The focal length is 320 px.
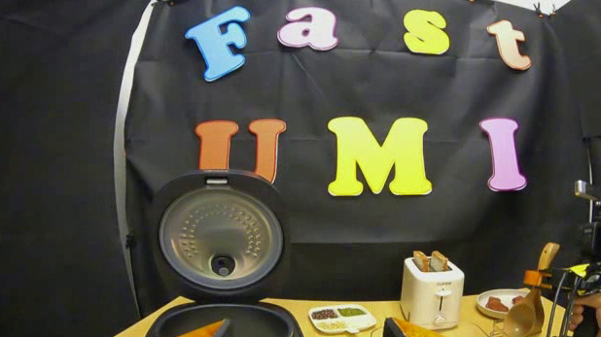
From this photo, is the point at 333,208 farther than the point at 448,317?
Yes

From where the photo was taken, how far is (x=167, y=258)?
443 mm

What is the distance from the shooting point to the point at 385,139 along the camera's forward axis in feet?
3.111

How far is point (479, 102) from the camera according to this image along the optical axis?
0.908m

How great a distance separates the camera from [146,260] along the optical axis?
0.948 metres

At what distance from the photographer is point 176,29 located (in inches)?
41.89

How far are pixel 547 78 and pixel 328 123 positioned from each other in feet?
2.803

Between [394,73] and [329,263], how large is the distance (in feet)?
2.405

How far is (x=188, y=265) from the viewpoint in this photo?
459 mm

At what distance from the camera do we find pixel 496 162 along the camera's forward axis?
0.866 meters

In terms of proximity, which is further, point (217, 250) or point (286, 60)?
point (286, 60)

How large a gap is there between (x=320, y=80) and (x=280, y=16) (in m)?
0.352

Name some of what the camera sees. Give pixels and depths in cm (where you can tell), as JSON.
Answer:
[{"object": "white toaster", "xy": [433, 292], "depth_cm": 55.1}, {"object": "plate", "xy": [482, 298], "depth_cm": 67.1}, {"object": "small divided dish", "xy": [342, 317], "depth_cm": 66.3}, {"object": "wooden spoon", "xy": [527, 312]}]

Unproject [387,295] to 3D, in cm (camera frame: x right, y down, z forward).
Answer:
(27.3, 45.5, 87.7)

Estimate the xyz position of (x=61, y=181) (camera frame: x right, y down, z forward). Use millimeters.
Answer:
(-724, 24, 734)

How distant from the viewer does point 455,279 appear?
0.547m

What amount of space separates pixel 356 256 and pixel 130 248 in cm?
78.1

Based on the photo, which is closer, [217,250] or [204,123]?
[217,250]
